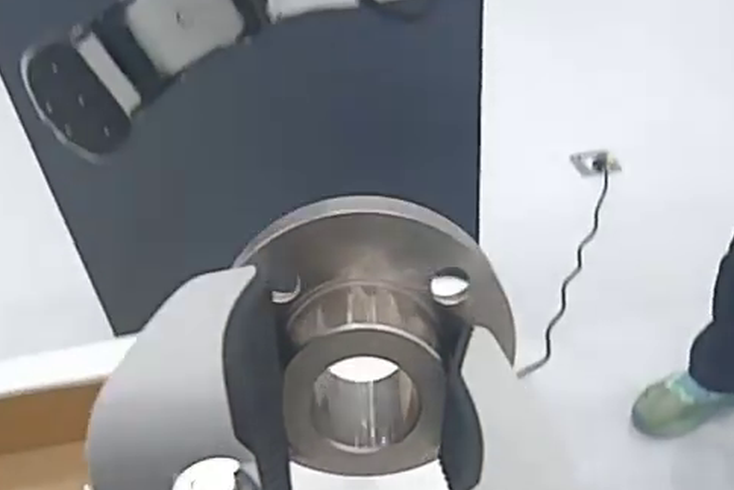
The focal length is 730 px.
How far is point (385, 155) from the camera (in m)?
1.25
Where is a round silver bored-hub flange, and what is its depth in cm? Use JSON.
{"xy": [388, 287], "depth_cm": 13.1}
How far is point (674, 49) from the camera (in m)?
2.70
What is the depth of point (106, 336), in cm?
181.3
